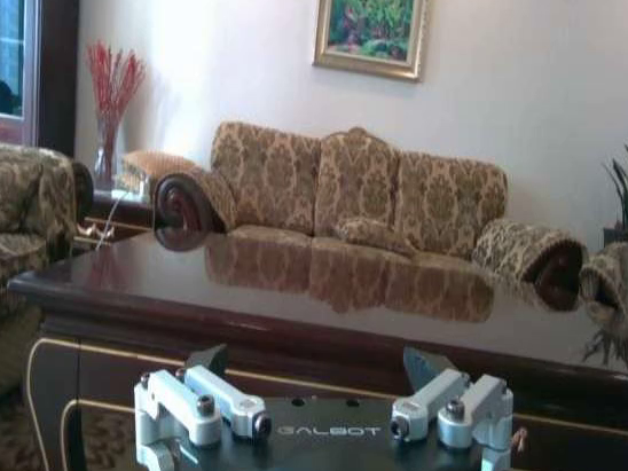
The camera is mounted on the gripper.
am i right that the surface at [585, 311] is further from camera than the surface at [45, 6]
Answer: no
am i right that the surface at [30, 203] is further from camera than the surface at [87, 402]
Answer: yes
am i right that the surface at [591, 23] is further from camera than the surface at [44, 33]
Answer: yes
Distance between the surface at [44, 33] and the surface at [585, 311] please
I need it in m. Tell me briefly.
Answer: Roughly 3.12 metres in a straight line.
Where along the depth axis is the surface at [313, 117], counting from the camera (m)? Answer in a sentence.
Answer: I'd estimate 2.83 metres.
